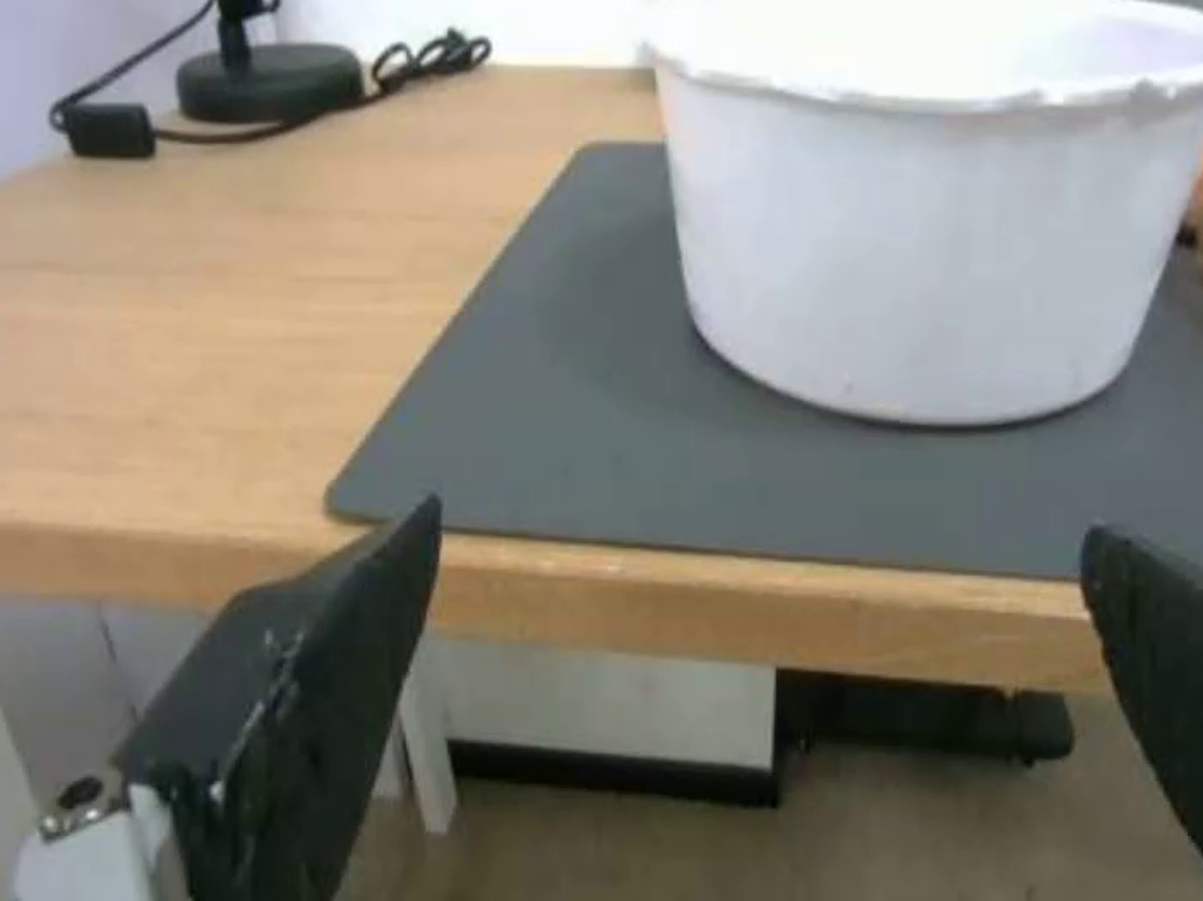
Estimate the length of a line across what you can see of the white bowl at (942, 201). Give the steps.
Real size ≈ 17.9 cm
Endpoints: (672, 186), (1179, 215)
Size in the image = √((1179 − 672)² + (215 − 186)²) = 508 px
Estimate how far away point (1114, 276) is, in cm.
28.8
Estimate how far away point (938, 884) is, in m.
1.11
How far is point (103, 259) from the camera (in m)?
0.45
